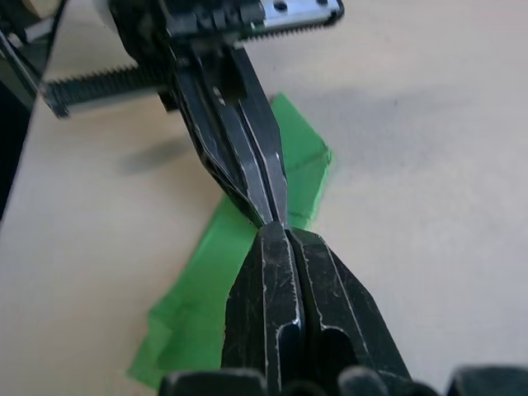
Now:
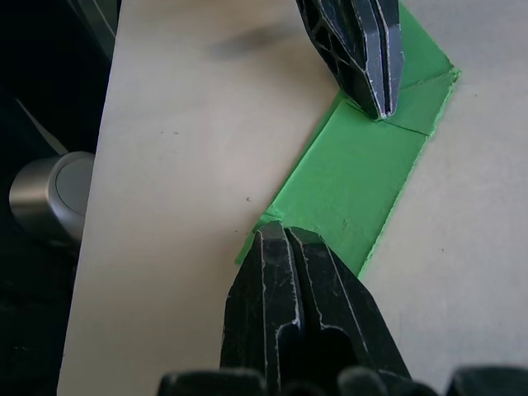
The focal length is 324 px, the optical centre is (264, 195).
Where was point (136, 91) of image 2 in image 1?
[48, 213]
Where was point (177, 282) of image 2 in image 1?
out of view
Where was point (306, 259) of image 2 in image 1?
on the gripper
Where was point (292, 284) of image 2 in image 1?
on the gripper
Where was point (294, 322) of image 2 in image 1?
on the gripper
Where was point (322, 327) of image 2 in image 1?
on the gripper
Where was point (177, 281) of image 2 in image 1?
out of view
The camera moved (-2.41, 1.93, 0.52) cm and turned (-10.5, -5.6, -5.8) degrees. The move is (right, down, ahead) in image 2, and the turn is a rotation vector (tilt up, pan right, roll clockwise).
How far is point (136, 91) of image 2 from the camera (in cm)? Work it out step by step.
In image 1: (48, 213)
Lens distortion: small
Corrected for the turn = (48, 213) rotated by (10.5, 5.6, 5.8) degrees = (91, 135)
Shift in x = 91 - 136 = -45 px
Pixels from centre = 91 - 264 = -173 px
Depth = (focal length * move right - pixels from centre * move ahead) / shift = (324 * (-2.41) - (-173) * 0.52) / (-45) = (-780.84 - (-89.96)) / (-45) = -690.88 / (-45) = 15.4 cm
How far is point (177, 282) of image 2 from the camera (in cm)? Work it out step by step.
In image 1: out of view, so can't triangulate
Estimated depth: about 10.5 cm
